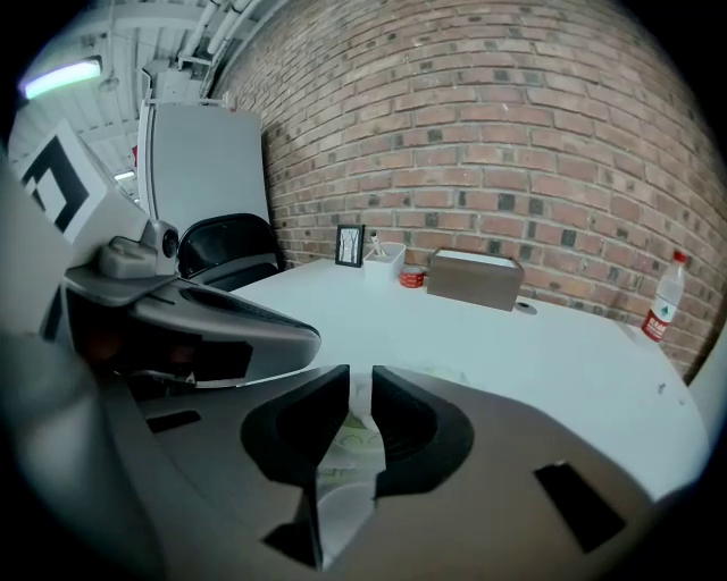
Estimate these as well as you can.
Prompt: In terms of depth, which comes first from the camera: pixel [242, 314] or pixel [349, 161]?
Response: Pixel [242, 314].

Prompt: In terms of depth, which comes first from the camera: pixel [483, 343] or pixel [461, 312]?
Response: Pixel [483, 343].

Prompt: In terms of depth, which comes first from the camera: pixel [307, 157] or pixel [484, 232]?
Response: Pixel [484, 232].

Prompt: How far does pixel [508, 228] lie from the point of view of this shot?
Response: 33.7 cm.

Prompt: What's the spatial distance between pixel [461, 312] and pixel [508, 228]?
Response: 25.4 cm.

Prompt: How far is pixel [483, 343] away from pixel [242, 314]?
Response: 31.5 cm.

